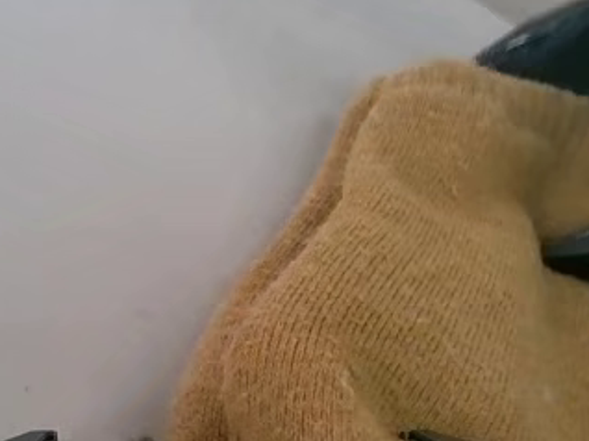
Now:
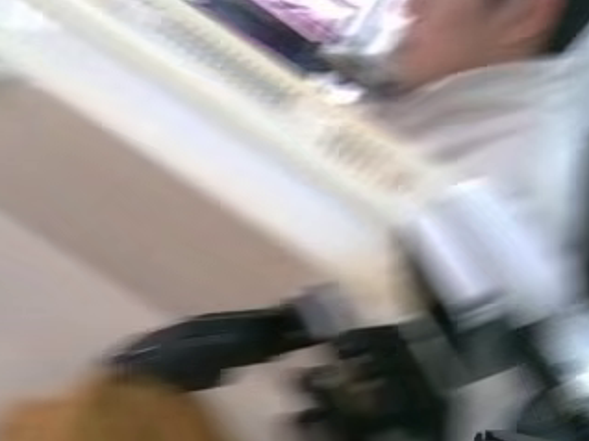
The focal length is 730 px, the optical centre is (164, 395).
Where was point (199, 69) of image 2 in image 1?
out of view
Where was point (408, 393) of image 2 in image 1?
out of view
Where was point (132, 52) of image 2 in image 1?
out of view
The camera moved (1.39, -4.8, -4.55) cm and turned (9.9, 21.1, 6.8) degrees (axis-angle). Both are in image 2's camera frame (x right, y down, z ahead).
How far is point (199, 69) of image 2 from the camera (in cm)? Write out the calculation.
Same point in image 1: out of view, so can't triangulate
Depth: about 33.4 cm
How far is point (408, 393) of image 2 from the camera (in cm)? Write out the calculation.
Same point in image 1: out of view, so can't triangulate
Depth: about 22.6 cm
